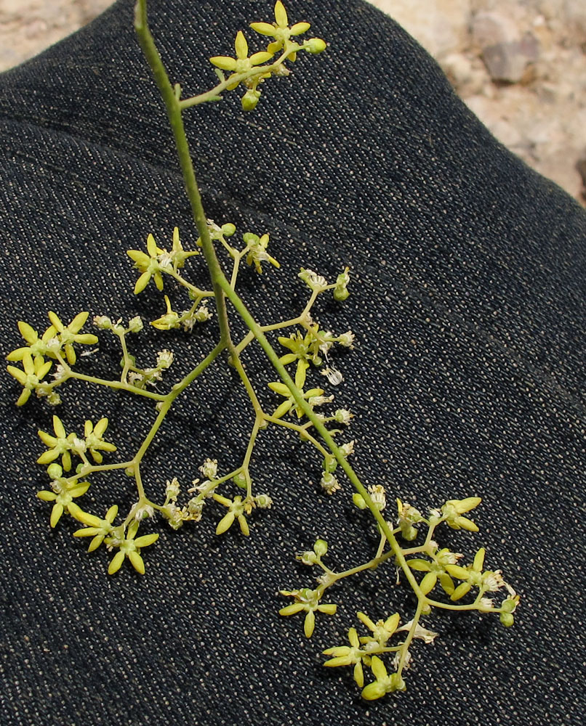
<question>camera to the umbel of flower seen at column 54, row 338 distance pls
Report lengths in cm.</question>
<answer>21.3 centimetres.</answer>
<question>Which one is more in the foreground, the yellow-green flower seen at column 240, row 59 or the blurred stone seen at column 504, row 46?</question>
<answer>The yellow-green flower.</answer>
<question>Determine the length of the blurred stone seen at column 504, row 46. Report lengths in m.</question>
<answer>0.031 metres.</answer>
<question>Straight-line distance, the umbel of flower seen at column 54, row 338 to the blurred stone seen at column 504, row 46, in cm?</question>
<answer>24.1 centimetres.</answer>
